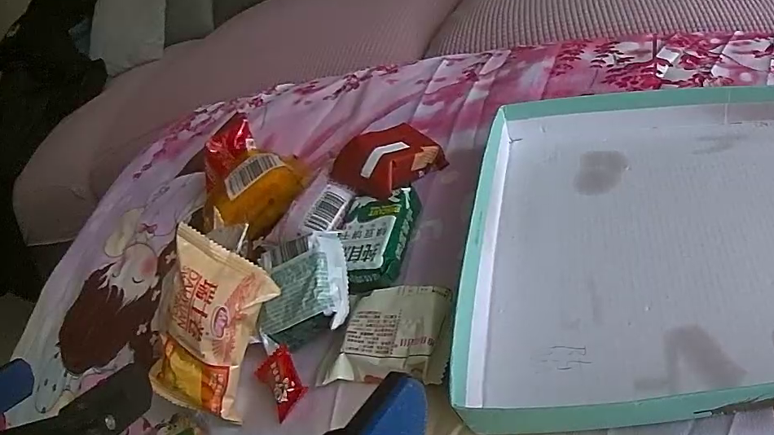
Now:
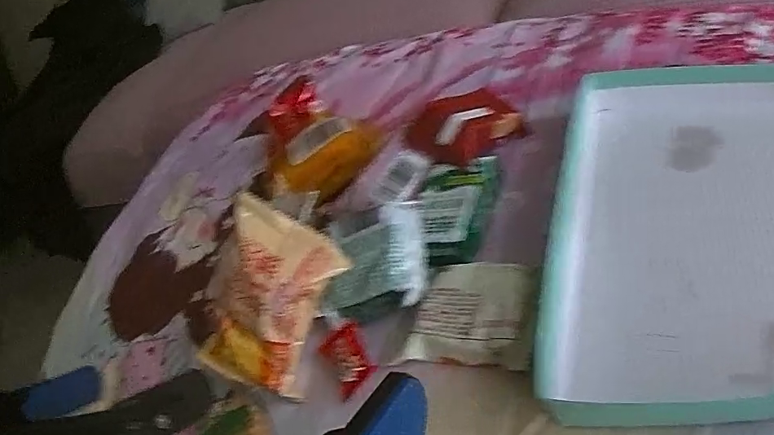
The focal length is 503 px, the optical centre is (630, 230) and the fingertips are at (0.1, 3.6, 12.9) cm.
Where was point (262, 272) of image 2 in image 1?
[201, 298]
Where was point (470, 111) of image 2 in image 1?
[392, 144]
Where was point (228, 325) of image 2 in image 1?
[171, 349]
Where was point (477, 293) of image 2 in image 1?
[396, 315]
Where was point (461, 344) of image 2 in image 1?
[382, 362]
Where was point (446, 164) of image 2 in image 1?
[370, 196]
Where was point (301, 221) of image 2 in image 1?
[237, 252]
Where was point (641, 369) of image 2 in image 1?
[550, 378]
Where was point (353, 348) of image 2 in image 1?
[285, 370]
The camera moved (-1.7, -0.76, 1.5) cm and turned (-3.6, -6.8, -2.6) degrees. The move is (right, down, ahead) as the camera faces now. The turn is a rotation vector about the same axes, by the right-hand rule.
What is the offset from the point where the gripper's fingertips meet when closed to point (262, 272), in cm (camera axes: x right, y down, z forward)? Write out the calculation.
Match in image 1: (201, 298)
Lens distortion: too large to triangulate
Depth by eye ≈ 18.4 cm
Right of the camera ≈ -16.8 cm
Down from the camera ≈ 1.9 cm
Offset = (right, down, depth) - fingertips = (-16.8, 1.9, 18.4) - (0.1, 3.6, 12.9) = (-16.9, -1.7, 5.5) cm
Between the fingers? no
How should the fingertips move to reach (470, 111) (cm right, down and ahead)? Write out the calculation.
Match in image 1: (392, 144)
Lens distortion: too large to triangulate
Depth by eye ≈ 30.0 cm
Right of the camera ≈ -10.1 cm
Down from the camera ≈ -7.6 cm
Offset = (right, down, depth) - fingertips = (-10.1, -7.6, 30.0) - (0.1, 3.6, 12.9) = (-10.2, -11.2, 17.1) cm
Between the fingers? no
